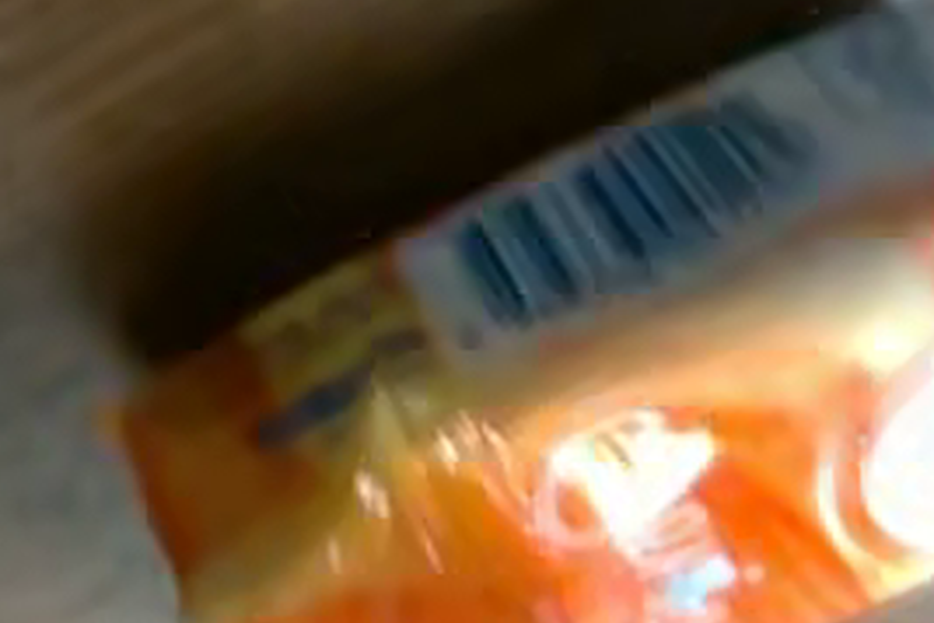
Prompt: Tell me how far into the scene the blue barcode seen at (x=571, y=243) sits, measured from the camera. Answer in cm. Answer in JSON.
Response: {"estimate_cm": 8.0}

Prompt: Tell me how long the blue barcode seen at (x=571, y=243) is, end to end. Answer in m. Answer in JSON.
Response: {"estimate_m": 0.025}

